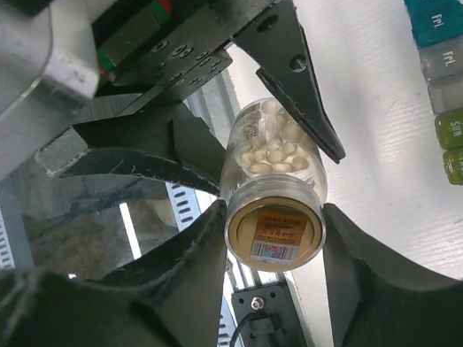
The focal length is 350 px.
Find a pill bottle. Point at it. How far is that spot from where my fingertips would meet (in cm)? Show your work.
Where the fingertips would meet: pixel (276, 208), depth ≈ 14.9 cm
Pill bottle: pixel (273, 187), depth ≈ 12.9 cm
Ahead = object depth - fingertip depth = 12.9 - 14.9 = -2.0 cm
Right of the fingertips ≈ -0.1 cm
Down from the fingertips ≈ -1.0 cm
Distance = sqrt(ahead^2 + right^2 + down^2) = sqrt((-2.0)^2 + (-0.1)^2 + (-1.0)^2) = 2.2 cm
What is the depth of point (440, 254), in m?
0.305
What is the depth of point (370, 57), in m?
0.320
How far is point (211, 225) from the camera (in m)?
0.113
